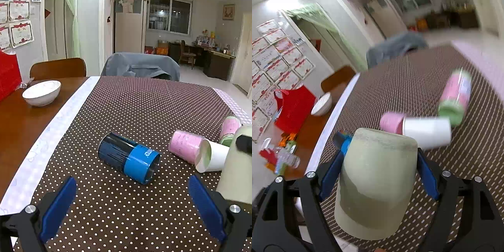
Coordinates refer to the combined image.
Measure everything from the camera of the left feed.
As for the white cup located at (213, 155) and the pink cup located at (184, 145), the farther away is the pink cup.
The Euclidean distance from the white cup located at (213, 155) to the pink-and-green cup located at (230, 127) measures 140mm.
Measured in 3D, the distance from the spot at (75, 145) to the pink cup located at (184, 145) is 257mm.
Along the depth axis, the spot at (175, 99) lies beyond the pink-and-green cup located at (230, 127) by 243mm.
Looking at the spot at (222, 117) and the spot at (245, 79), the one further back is the spot at (245, 79).
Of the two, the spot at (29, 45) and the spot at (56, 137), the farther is the spot at (29, 45).
